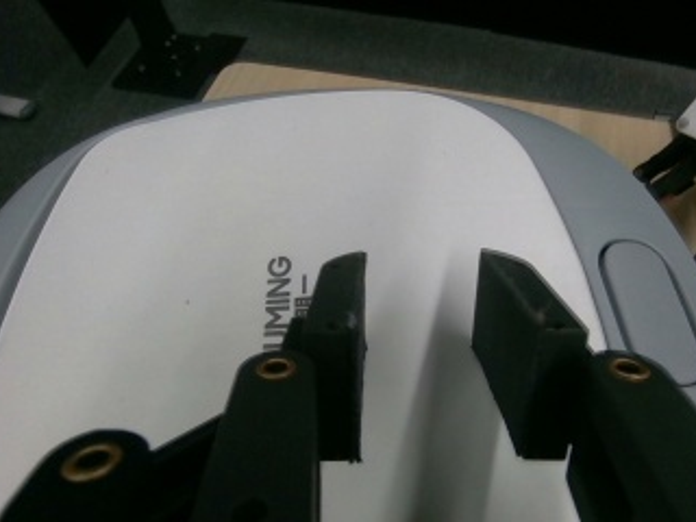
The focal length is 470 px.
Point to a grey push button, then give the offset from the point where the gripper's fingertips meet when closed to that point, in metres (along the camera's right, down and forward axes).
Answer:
(651, 312), offset (0.060, 0.006, 0.003)

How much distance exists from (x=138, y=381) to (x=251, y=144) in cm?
7.8

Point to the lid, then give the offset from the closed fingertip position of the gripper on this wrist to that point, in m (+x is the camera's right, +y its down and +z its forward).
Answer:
(157, 238), offset (-0.073, -0.014, 0.029)

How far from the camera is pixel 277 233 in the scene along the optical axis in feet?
0.408

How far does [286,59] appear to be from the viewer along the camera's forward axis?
5.316ft

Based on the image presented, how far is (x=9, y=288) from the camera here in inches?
5.33

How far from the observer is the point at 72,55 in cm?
171.6

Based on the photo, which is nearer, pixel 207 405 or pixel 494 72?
pixel 207 405

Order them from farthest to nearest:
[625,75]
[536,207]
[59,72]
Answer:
[59,72] > [625,75] > [536,207]

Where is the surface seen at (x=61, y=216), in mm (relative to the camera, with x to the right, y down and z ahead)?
(-86, -13, 148)

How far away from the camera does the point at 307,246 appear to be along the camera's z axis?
12.0cm

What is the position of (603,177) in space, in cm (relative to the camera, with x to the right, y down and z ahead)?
(7.9, -2.6, 14.0)

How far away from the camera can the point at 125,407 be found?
0.357ft

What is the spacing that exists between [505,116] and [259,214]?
0.290 feet

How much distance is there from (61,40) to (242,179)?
2054 mm

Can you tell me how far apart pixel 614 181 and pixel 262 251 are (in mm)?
107

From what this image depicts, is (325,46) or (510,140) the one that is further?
(325,46)

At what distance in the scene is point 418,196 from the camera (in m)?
0.141

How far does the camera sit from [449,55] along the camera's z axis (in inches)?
61.16
